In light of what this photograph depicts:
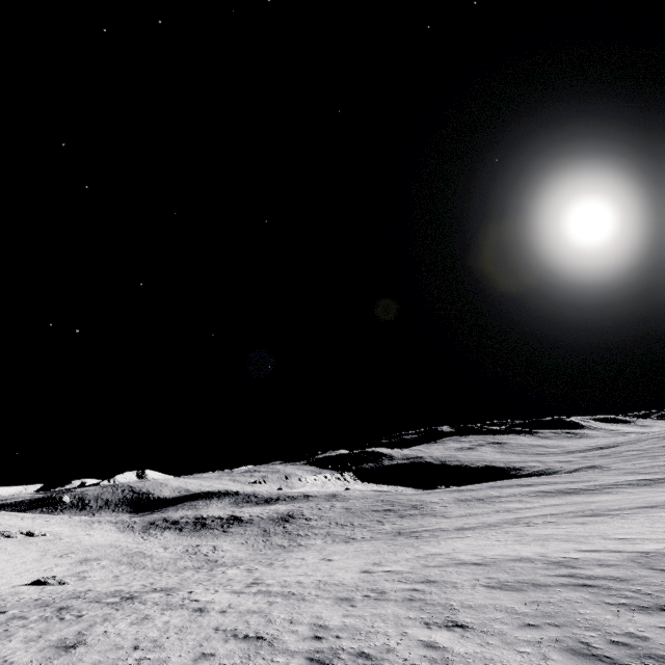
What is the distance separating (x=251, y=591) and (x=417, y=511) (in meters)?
40.3

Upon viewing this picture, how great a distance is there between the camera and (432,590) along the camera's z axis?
9180 mm

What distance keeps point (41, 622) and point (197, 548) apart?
32353mm

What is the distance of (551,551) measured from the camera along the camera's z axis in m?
12.6

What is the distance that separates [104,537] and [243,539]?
805 inches

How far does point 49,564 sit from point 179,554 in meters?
10.9

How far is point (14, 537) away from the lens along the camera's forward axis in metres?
35.5

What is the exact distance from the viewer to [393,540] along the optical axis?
81.5 feet

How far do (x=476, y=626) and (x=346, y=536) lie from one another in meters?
31.3

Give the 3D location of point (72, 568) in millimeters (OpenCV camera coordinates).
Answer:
(-19888, 18062, 25406)

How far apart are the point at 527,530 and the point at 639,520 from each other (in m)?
5.31

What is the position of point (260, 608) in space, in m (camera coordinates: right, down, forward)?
(-1.98, 7.57, 9.12)

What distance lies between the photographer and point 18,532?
36.7 m

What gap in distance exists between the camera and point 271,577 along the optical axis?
15.4m

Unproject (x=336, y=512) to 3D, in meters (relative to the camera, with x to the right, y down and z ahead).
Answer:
(0.56, 27.99, 51.62)

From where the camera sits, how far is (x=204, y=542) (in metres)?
39.8

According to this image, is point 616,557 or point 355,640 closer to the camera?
point 355,640

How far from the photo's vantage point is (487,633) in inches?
243

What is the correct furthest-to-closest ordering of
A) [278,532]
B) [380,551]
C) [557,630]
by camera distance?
[278,532]
[380,551]
[557,630]

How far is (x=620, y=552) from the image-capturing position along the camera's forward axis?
432 inches

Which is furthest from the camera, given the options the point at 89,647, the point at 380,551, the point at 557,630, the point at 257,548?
the point at 257,548

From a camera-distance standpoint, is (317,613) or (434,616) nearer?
(434,616)

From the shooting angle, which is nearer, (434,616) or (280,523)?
(434,616)
